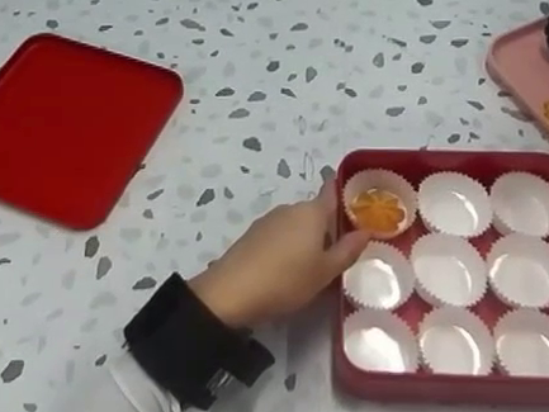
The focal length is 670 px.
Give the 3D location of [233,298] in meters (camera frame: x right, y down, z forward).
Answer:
(-0.025, 0.057, 0.423)

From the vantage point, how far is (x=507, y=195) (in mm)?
586

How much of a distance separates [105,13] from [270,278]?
1.388 feet

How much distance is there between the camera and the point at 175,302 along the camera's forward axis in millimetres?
426

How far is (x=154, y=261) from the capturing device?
0.567 metres

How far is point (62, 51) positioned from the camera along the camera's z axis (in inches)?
26.92

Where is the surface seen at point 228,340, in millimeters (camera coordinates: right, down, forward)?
(-28, 83, 428)

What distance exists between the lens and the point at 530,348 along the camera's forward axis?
0.489 metres

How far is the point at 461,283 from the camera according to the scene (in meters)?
0.518

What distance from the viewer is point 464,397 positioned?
0.491 meters

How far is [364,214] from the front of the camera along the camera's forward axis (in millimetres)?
565

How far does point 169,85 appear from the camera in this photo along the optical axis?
2.174ft

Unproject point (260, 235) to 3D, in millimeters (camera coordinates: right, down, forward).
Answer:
(-10, 20, 456)
